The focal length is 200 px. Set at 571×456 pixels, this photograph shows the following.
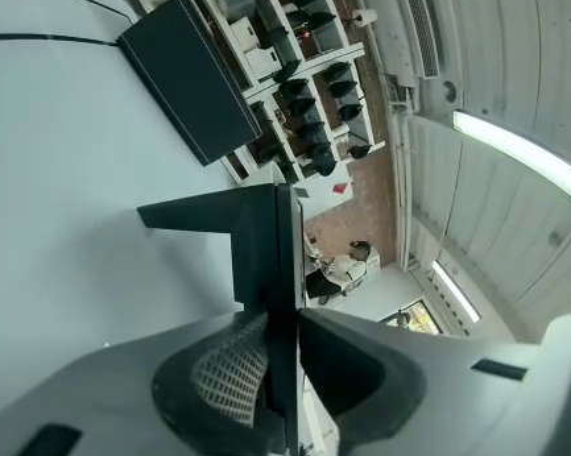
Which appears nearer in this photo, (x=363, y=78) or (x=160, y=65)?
(x=160, y=65)

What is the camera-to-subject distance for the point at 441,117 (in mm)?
1894

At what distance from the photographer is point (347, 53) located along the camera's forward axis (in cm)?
133.4

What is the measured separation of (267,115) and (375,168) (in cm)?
215.9

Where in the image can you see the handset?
(263, 245)

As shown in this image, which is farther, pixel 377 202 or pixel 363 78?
pixel 377 202

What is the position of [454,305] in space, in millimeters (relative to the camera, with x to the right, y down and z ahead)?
(3512, 1683, 3380)

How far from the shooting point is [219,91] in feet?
0.663

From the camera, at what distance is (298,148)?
2.011 metres

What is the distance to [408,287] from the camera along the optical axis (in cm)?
439.8

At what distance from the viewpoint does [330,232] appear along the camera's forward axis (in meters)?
3.833

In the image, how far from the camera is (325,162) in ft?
6.547

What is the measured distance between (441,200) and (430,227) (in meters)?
0.626

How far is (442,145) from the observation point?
7.039 ft

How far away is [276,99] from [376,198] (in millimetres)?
2616

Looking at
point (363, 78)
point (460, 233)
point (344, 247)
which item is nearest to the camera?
point (363, 78)

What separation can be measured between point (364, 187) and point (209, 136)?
340.7 centimetres

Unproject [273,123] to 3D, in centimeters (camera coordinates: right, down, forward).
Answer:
(-10.7, -96.0, 167.7)
